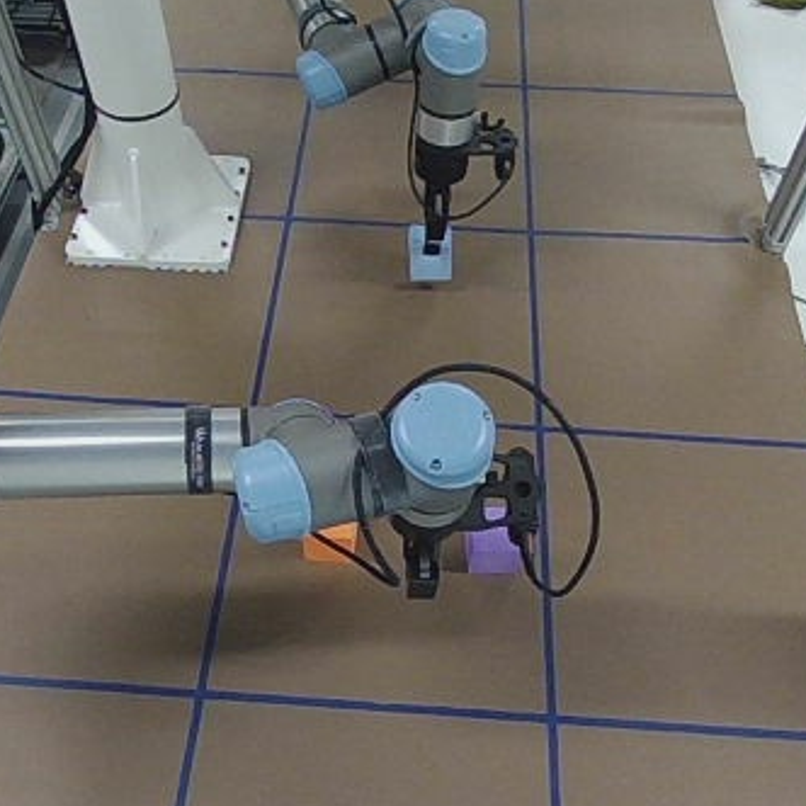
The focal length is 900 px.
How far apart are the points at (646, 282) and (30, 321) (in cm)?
94.5
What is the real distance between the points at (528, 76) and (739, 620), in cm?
112.4
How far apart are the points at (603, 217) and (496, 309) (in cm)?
29.0
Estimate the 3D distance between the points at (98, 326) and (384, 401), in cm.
45.0
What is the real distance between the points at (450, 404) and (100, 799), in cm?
61.7
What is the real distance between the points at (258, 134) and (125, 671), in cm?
100.4
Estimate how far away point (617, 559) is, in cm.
112.1
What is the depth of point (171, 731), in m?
1.00
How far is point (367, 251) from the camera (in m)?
1.44
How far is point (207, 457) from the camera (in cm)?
75.5
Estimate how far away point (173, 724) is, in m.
1.00
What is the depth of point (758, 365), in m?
1.30
